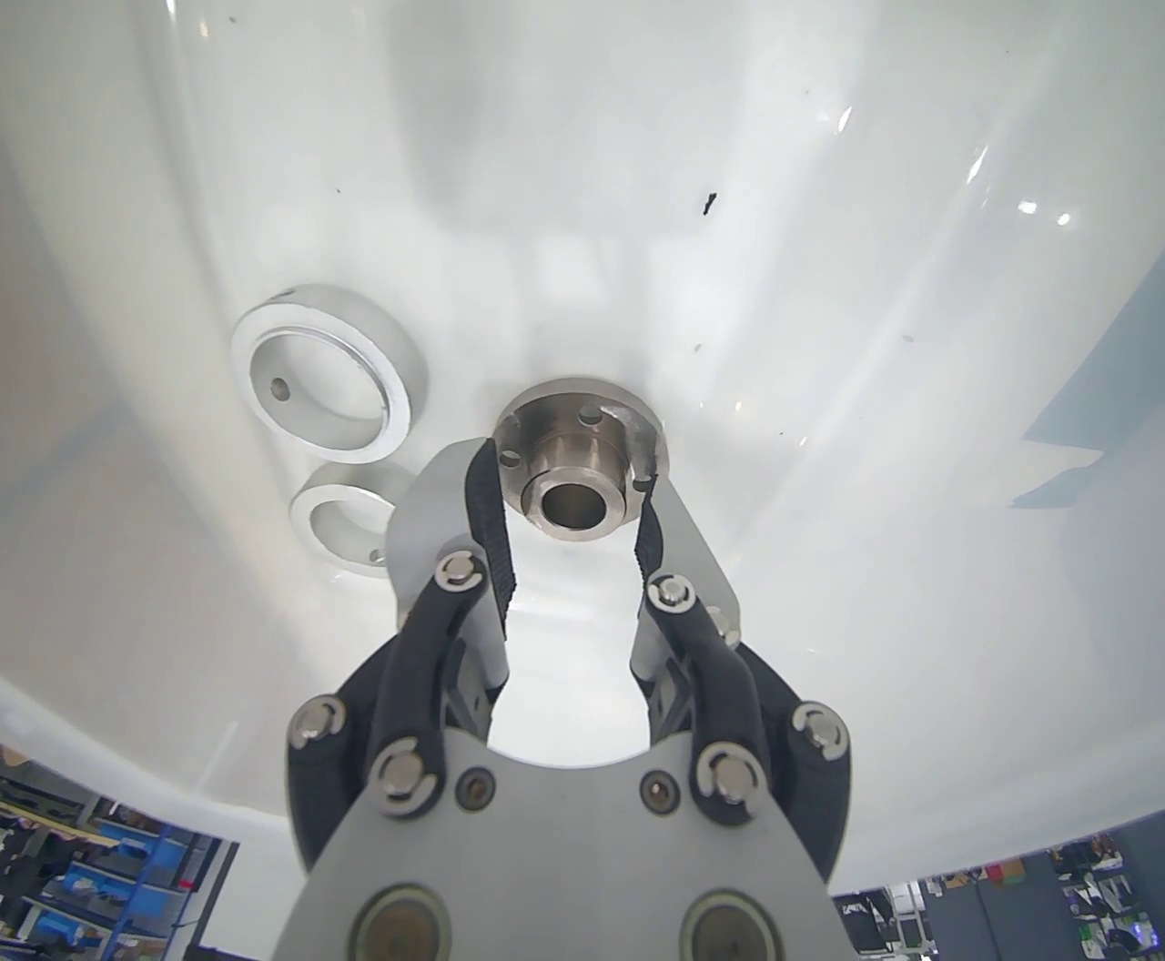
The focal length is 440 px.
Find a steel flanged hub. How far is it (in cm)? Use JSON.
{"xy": [575, 473], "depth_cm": 12.1}
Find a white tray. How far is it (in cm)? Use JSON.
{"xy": [820, 271], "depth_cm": 10.0}
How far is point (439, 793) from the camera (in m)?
0.06
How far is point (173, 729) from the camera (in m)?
0.13
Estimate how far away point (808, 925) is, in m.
0.05
